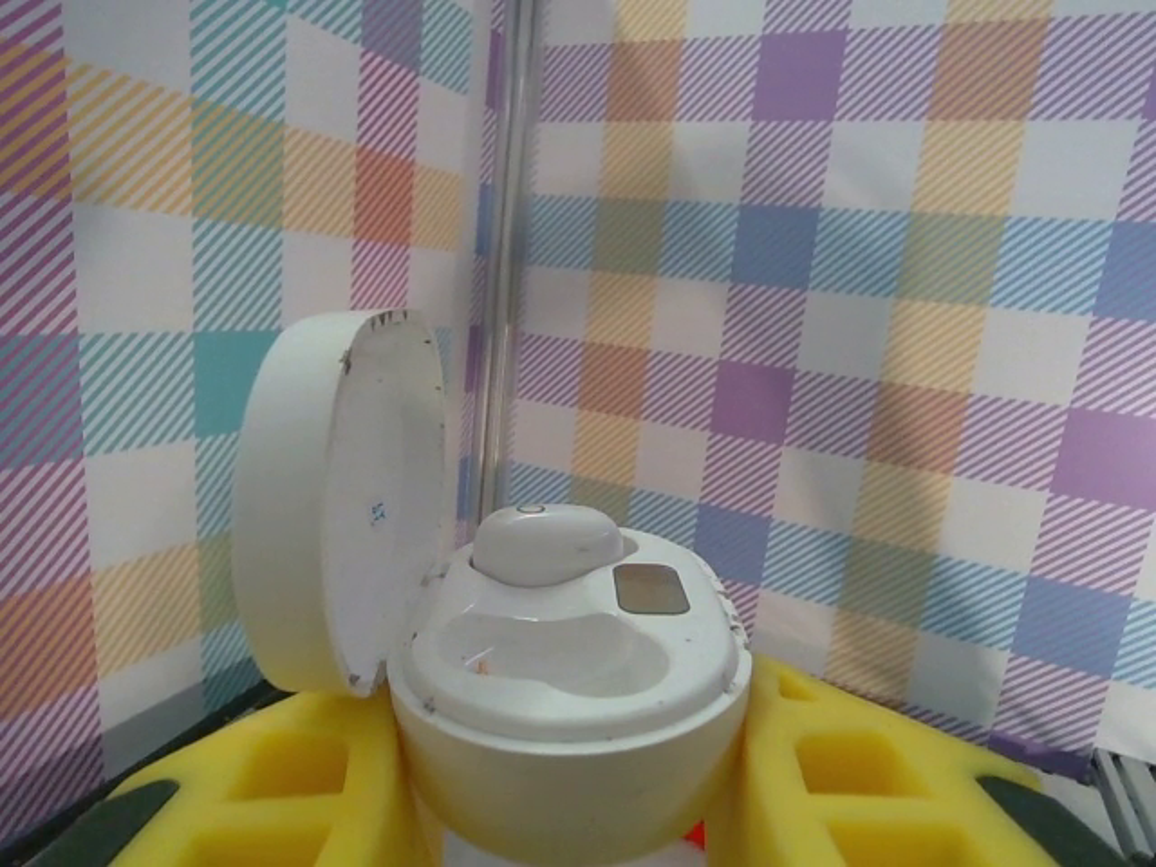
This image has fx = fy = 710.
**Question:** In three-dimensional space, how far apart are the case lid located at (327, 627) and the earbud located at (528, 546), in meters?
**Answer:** 0.031 m.

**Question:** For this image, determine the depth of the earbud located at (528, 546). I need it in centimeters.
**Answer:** 8.9 cm.

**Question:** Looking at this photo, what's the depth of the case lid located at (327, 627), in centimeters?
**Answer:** 6.3 cm.

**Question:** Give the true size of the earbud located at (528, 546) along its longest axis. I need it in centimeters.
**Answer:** 1.9 cm.

